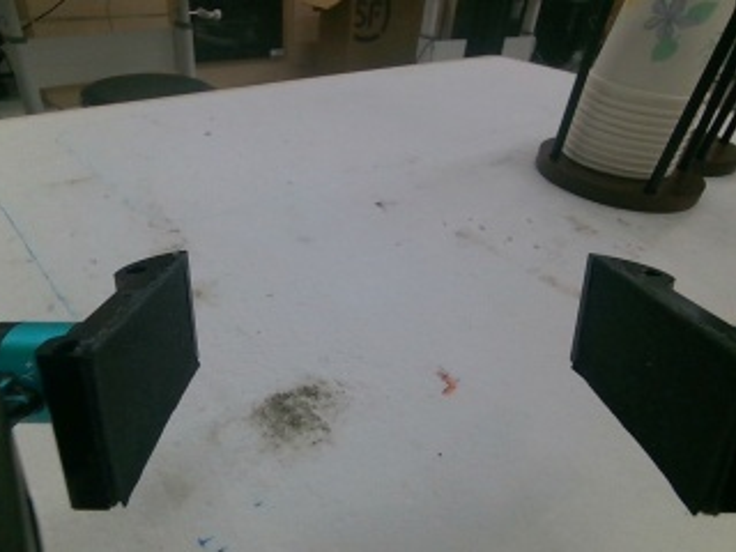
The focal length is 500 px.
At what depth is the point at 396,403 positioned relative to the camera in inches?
6.64

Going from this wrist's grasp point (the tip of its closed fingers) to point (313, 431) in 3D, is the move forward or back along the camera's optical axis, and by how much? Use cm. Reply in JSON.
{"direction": "forward", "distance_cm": 4.1}

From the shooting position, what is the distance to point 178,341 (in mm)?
93

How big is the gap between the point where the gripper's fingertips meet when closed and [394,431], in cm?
6.2

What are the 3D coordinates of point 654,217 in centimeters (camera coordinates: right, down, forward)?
(17.5, -3.6, 31.4)

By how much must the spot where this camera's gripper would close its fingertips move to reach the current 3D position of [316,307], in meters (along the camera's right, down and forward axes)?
(-0.025, 0.005, 0.093)

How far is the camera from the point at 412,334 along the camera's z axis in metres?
0.199

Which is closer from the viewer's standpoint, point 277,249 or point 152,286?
point 152,286

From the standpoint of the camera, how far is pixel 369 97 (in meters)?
0.485

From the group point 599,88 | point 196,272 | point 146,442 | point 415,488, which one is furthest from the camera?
point 599,88

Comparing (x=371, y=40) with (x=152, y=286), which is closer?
(x=152, y=286)

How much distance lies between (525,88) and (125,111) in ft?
1.403

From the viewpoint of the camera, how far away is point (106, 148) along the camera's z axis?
32.3 cm

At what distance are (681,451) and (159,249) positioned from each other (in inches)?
8.46

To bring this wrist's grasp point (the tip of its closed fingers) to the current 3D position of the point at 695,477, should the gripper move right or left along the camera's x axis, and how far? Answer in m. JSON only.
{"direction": "right", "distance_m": 0.045}

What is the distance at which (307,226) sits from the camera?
262mm

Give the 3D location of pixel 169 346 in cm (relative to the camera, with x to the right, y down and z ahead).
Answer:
(-3.6, 1.3, 8.8)

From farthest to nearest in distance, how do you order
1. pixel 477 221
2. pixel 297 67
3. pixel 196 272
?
pixel 297 67 → pixel 477 221 → pixel 196 272

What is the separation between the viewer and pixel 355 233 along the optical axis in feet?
0.858

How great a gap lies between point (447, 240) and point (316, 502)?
162 millimetres

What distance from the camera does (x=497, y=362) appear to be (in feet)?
0.626

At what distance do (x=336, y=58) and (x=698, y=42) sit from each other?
8.278 feet

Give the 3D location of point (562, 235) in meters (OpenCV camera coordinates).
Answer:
(0.107, -0.022, 0.283)

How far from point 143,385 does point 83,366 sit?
0.053 ft

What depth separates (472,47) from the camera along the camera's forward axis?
1512mm

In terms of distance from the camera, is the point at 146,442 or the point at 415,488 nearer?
the point at 146,442

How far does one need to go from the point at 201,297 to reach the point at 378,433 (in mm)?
95
